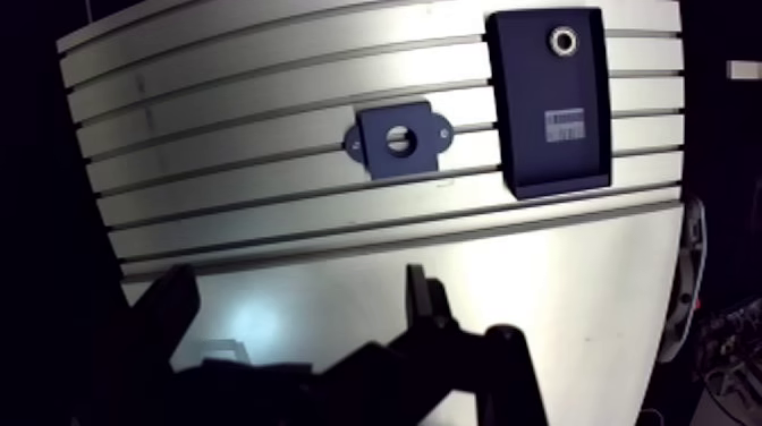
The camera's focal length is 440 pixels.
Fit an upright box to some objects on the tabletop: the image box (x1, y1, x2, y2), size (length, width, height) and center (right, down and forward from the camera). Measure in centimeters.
dark blue square bracket: [486, 8, 611, 199], [20.7, 14.1, 3.0], [19.3, -12.5, 44.4] cm
dark blue square bracket: [345, 102, 454, 180], [11.5, 7.4, 2.4], [2.0, -7.9, 46.5] cm

